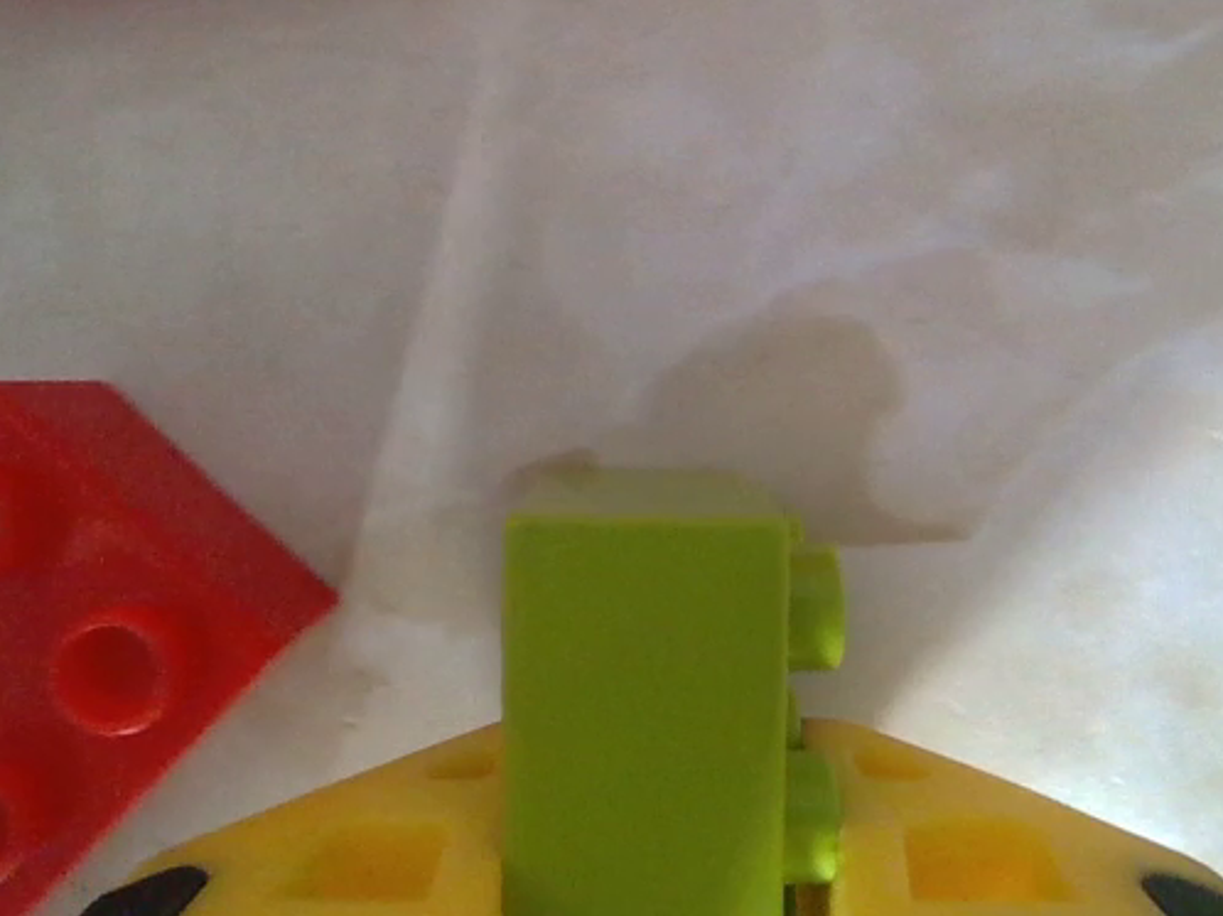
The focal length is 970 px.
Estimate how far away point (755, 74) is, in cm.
9.5
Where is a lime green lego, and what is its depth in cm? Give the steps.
Pixel: (664, 593)
Edges: (504, 735), (789, 735)
Size in pixels = 789 - 504 = 285 px
True size: about 2.0 cm
Distance = focal length * true size / size in pixels = 970 * 2.0 / 285 = 6.8 cm
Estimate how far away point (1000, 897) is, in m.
0.072
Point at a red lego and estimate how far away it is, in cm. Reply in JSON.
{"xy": [92, 600], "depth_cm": 7.5}
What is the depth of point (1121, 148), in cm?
9.8
